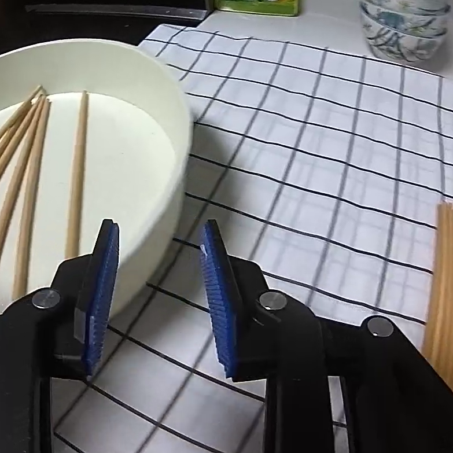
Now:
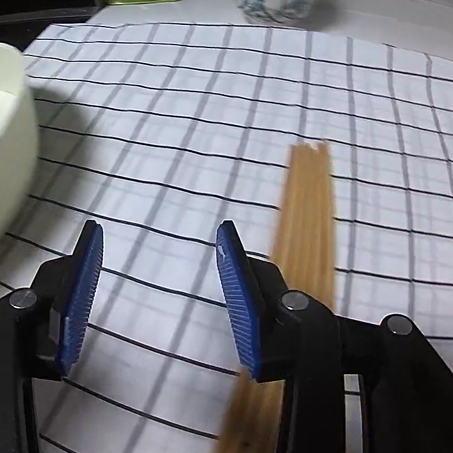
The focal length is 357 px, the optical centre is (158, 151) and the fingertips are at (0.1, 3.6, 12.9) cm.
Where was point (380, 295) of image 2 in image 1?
out of view
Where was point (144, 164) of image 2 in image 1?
[302, 213]
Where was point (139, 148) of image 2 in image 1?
[293, 192]
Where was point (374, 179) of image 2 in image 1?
out of view
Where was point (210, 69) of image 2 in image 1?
[351, 106]
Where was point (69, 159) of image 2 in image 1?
[214, 196]
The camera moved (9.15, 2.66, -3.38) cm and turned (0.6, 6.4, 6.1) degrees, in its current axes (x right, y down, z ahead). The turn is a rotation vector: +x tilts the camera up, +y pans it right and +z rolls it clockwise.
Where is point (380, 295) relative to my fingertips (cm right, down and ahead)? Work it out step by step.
In image 1: out of view, so can't triangulate
Estimated depth ≈ 17.5 cm
Right of the camera ≈ 13.6 cm
Down from the camera ≈ 8.9 cm
Offset = (right, down, depth) - fingertips = (13.6, 8.9, 17.5) - (0.1, 3.6, 12.9) = (13.5, 5.3, 4.6) cm
Between the fingers? no
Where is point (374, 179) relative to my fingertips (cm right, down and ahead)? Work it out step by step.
In image 1: out of view, so can't triangulate
Estimated depth ≈ 23.7 cm
Right of the camera ≈ 16.5 cm
Down from the camera ≈ 2.1 cm
Offset = (right, down, depth) - fingertips = (16.5, 2.1, 23.7) - (0.1, 3.6, 12.9) = (16.4, -1.5, 10.8) cm
Between the fingers? no
